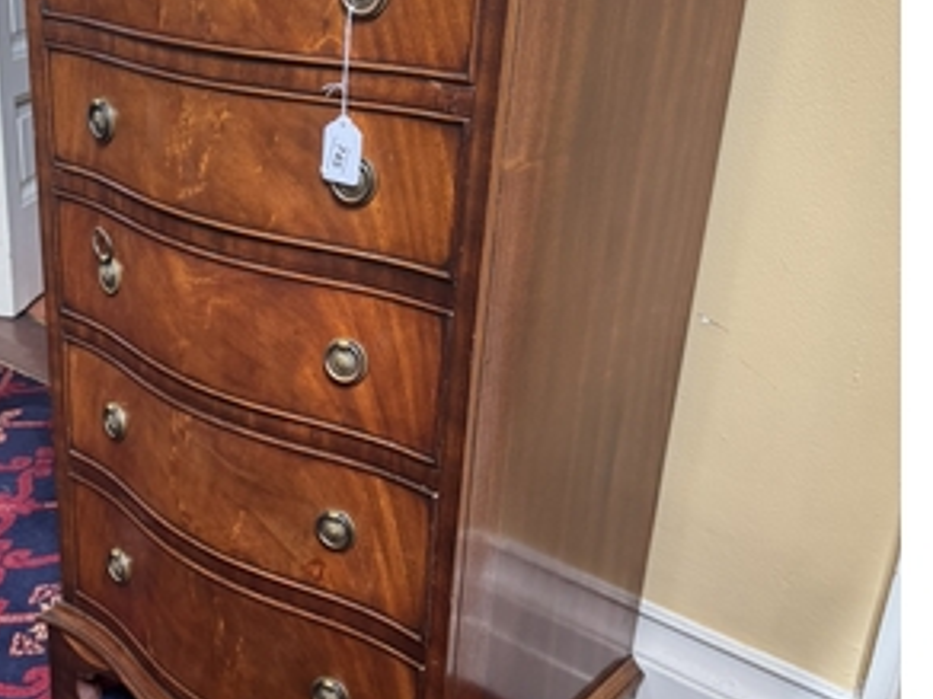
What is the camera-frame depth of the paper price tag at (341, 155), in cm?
91.9
